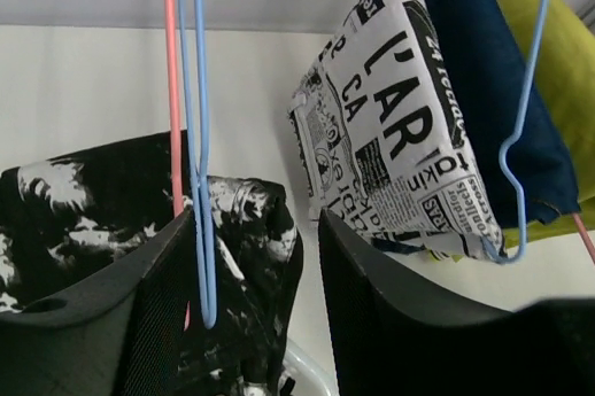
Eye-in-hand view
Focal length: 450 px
- Which side of the fingers is the navy cloth at column 483, row 59 on, and how far over (millimeters)?
- 185 millimeters to the right
- What forward distance along the gripper's pointing direction separates the fingertips from the navy cloth at column 483, row 59 (millimeters)?
- roughly 220 millimeters
